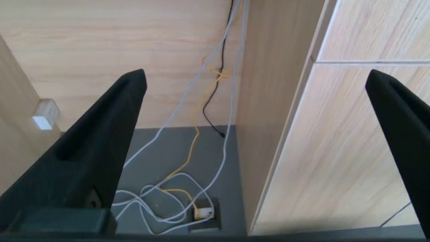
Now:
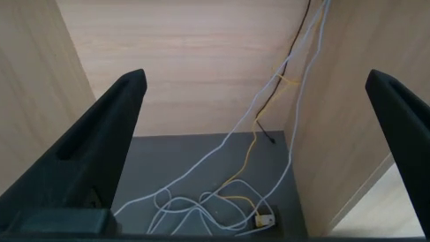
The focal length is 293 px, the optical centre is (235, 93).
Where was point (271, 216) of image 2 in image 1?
[211, 209]
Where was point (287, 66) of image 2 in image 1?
[223, 60]
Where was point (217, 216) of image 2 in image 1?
[156, 209]
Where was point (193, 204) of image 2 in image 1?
[133, 197]
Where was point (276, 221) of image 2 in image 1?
[215, 214]
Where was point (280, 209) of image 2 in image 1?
[220, 202]
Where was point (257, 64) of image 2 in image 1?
[193, 57]
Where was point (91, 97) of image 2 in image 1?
[30, 90]
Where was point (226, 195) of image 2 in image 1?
[167, 188]
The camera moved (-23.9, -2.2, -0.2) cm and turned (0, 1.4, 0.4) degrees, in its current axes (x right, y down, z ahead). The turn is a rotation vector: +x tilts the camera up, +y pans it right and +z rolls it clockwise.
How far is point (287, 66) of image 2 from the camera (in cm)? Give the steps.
Same point in image 1: (223, 60)
Lens distortion: small
With the camera's turn undone = (223, 60) rotated by (0, -1.4, -0.4) degrees = (216, 60)
Shift in x = 216 - 287 = -71 px
Pixels from centre = 216 - 235 = -19 px
Depth = (focal length * move right - pixels from centre * move ahead) / shift = (293 * (-23.9) - (-19) * (-0.2)) / (-71) = (-7002.7 - 3.8) / (-71) = -7006.5 / (-71) = 98.7 cm
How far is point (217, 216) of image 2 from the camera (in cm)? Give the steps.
Same point in image 1: (156, 209)
Lens distortion: small
With the camera's turn undone = (156, 209) rotated by (0, -1.4, -0.4) degrees = (149, 210)
Shift in x = 149 - 217 = -68 px
Pixels from centre = 149 - 235 = -86 px
Depth = (focal length * move right - pixels from centre * move ahead) / shift = (293 * (-23.9) - (-86) * (-0.2)) / (-68) = (-7002.7 - 17.2) / (-68) = -7019.9 / (-68) = 103.2 cm
